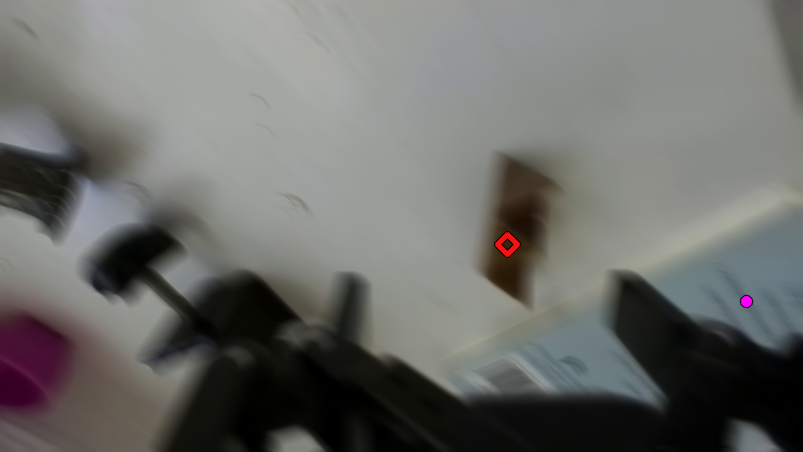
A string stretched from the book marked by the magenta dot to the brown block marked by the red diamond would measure 124 millimetres.
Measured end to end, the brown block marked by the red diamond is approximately 52 millimetres.
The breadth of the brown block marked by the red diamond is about 23 millimetres.
